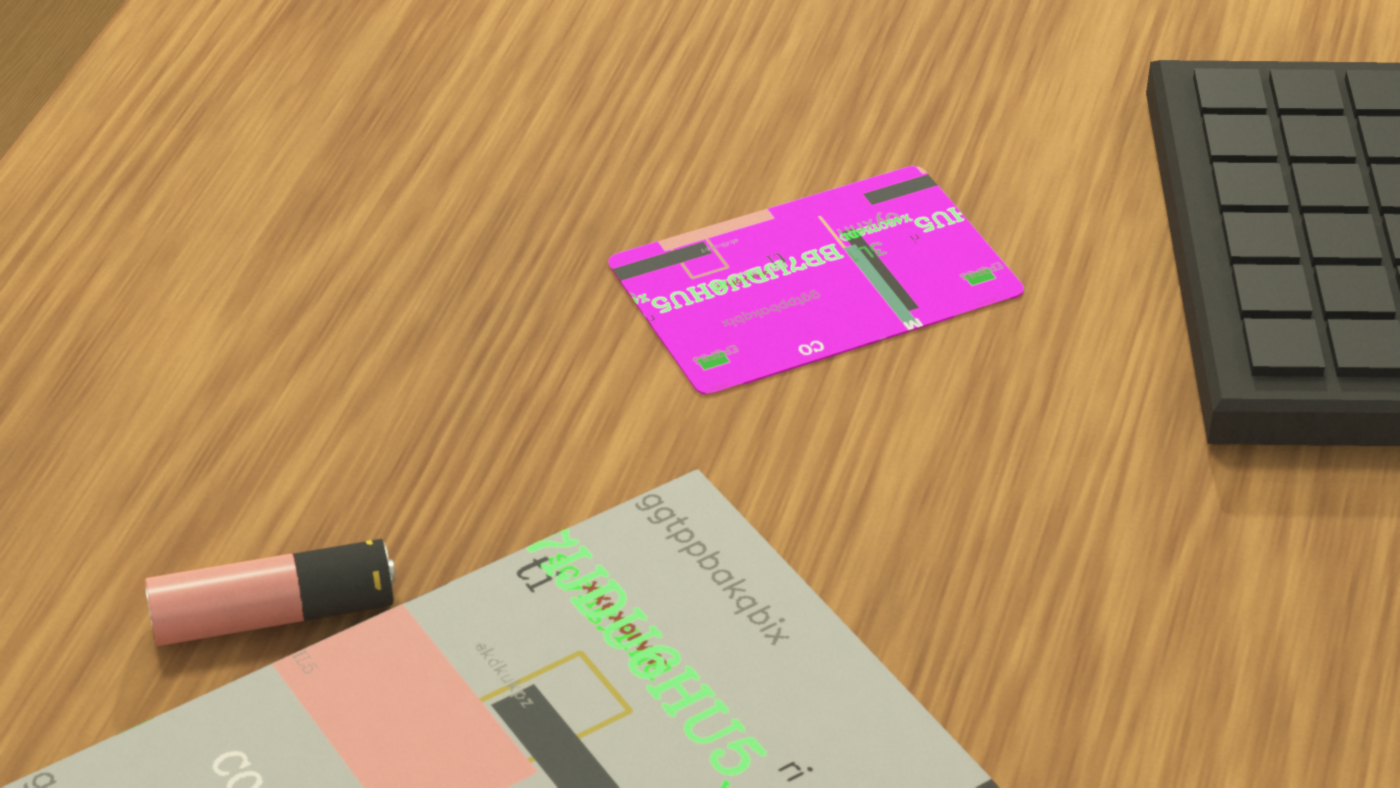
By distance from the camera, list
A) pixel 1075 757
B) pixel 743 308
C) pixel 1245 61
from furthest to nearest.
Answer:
pixel 1245 61, pixel 743 308, pixel 1075 757

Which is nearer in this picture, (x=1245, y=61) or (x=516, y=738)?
(x=516, y=738)

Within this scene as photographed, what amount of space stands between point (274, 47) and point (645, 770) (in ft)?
0.944

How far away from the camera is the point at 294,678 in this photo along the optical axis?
0.567 m

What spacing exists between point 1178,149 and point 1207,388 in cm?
8.3

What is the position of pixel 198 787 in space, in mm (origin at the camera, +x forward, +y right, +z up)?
(547, -93, -73)

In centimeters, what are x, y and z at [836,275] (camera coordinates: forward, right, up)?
(70.0, 3.3, 2.8)

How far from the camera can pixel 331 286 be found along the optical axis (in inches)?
27.43

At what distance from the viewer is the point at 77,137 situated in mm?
738

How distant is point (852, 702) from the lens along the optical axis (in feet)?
1.849

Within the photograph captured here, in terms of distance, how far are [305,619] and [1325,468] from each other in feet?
0.746

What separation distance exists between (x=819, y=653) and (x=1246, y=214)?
0.606ft

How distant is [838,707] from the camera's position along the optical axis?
0.563m

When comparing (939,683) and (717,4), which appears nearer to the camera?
(939,683)

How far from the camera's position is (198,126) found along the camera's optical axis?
29.21 inches

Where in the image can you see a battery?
[270, 591]

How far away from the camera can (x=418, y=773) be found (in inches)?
21.65

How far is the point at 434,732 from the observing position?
557 millimetres
